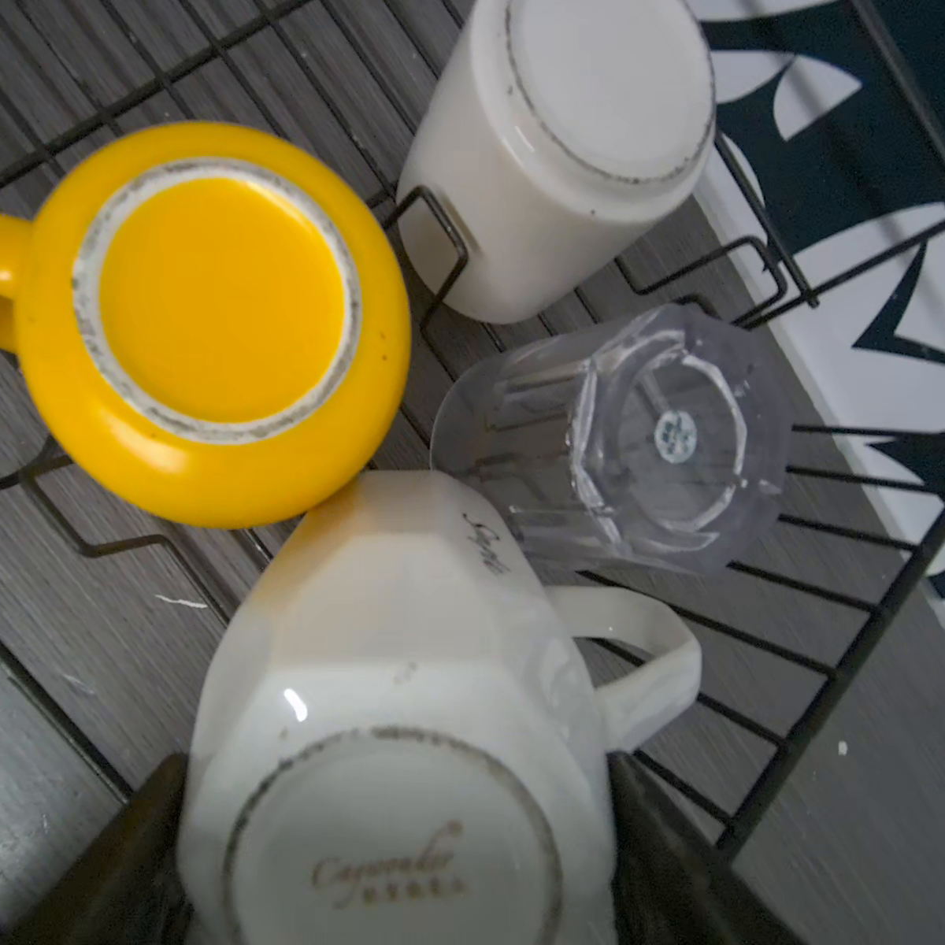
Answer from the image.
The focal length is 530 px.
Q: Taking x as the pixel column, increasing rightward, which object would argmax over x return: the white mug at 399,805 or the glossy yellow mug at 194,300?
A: The white mug
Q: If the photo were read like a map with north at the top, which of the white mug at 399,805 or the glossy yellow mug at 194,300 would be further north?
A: The glossy yellow mug
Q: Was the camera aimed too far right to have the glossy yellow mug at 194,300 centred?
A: Yes
